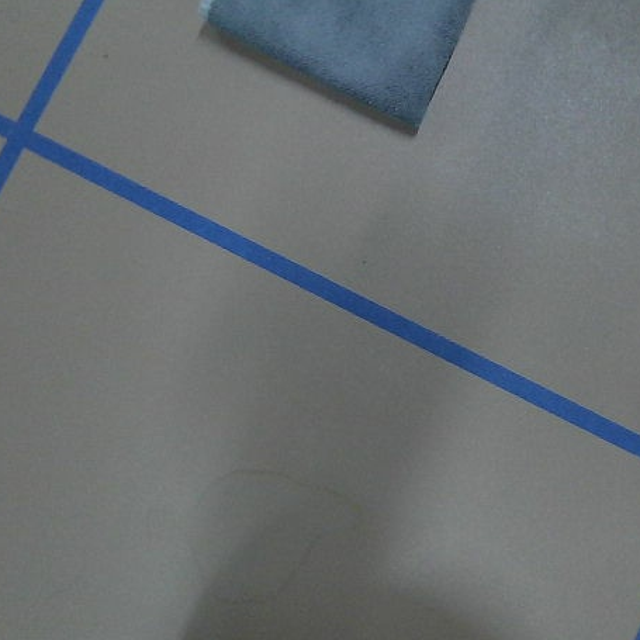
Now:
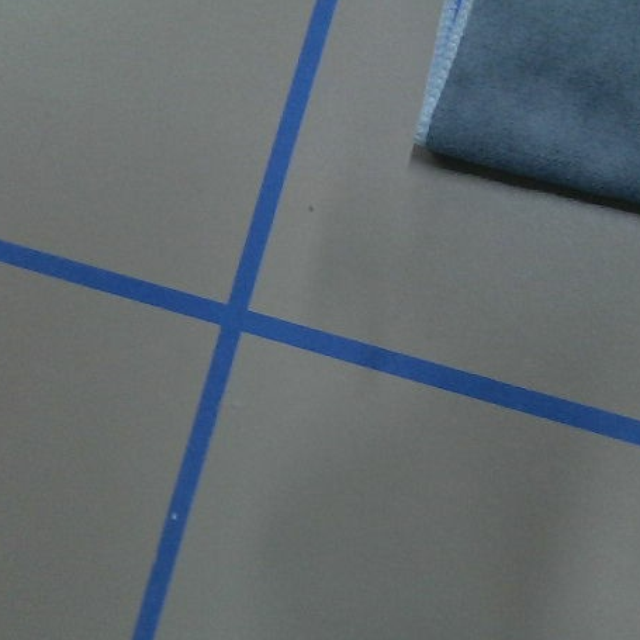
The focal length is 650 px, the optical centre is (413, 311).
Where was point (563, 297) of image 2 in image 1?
[295, 172]
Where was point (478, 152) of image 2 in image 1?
[248, 36]
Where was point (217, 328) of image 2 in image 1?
[3, 140]
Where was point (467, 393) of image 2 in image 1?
[202, 234]
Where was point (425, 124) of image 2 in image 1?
[207, 1]
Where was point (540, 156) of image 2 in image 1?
[296, 51]
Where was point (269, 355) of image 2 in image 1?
[43, 172]
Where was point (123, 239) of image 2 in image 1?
out of view
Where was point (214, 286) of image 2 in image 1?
[8, 104]
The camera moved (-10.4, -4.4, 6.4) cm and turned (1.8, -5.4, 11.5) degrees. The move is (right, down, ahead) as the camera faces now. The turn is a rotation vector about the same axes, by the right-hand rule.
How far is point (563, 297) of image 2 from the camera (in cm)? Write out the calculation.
Same point in image 1: (295, 172)
Lens distortion: small
With the camera's turn undone = (295, 172) rotated by (-1.8, 5.4, -11.5) degrees = (335, 215)
Shift in x = 335 - 563 = -228 px
Pixels from centre = 335 - 413 = -78 px
Depth = (focal length · move right - pixels from centre · move ahead) / shift = (650 · (-10.4) - (-78) · 6.4) / (-228) = (-6760 - (-499.2)) / (-228) = -6260.8 / (-228) = 27.5 cm
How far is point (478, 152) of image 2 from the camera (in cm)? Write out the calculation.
Same point in image 1: (248, 36)
Lens distortion: small
With the camera's turn undone = (248, 36) rotated by (-1.8, 5.4, -11.5) degrees = (266, 96)
Shift in x = 266 - 478 = -212 px
Pixels from centre = 266 - 413 = -147 px
Depth = (focal length · move right - pixels from centre · move ahead) / shift = (650 · (-10.4) - (-147) · 6.4) / (-212) = (-6760 - (-940.8)) / (-212) = -5819.2 / (-212) = 27.4 cm
